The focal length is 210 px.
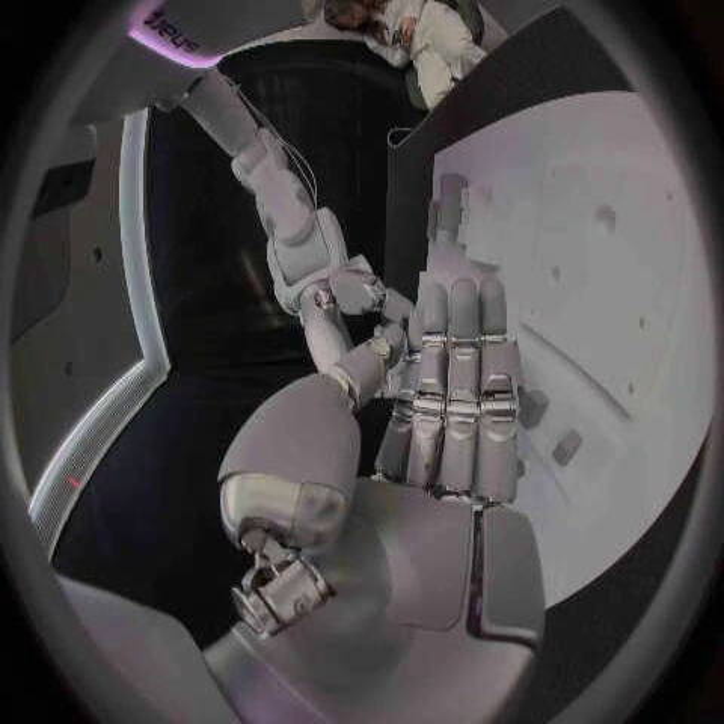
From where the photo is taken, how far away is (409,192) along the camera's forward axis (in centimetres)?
39.2

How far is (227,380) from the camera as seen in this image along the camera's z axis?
1.362 meters

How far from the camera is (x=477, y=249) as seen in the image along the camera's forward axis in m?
0.178

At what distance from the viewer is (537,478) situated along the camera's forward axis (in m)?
0.128

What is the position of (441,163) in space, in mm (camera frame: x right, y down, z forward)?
(119, -248, 247)

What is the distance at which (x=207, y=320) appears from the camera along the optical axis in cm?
119.3

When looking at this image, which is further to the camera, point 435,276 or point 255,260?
point 255,260

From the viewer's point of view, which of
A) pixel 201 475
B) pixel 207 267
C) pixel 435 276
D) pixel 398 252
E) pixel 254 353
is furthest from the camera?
pixel 254 353

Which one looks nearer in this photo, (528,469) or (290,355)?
(528,469)

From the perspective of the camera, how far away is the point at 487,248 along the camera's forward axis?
0.164m

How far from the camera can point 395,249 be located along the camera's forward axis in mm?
529

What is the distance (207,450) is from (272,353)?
0.760 meters

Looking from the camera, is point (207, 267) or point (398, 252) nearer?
point (398, 252)

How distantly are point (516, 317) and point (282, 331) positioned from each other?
4.720 ft

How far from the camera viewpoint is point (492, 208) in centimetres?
14.8

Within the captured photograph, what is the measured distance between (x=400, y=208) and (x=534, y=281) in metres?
0.430

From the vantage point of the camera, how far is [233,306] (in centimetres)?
118.8

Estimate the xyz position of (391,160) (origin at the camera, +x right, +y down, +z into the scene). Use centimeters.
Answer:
(7.7, -46.2, 47.1)

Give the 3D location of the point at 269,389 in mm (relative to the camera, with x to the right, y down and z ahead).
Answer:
(-671, 155, 1339)

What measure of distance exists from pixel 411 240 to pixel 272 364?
140.4 centimetres

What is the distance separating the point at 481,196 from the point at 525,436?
190 millimetres

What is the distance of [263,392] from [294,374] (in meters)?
0.272

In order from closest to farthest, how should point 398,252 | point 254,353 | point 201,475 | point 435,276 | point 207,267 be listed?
1. point 435,276
2. point 398,252
3. point 201,475
4. point 207,267
5. point 254,353
